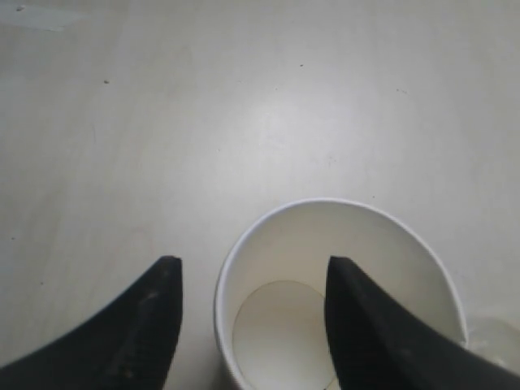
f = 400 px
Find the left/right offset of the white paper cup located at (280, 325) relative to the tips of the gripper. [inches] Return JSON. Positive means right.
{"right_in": 0.5}
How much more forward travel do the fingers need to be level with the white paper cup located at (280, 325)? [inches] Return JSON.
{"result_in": 2.1}
